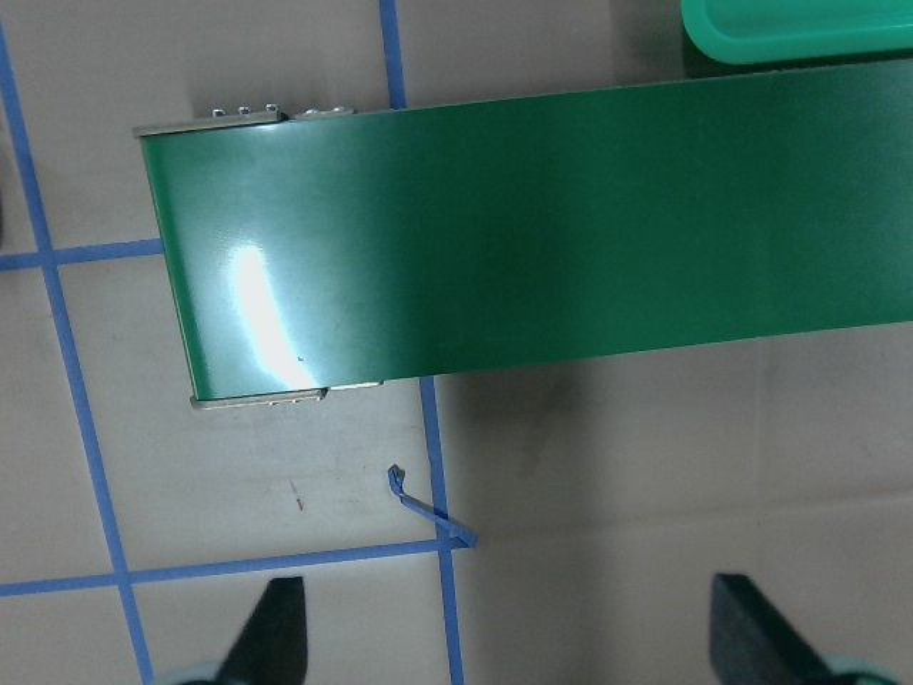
Fingertips: closer than 0.21 metres to the green tray located at 739,32? Write 1 for yes and 0 for no.
=> 0
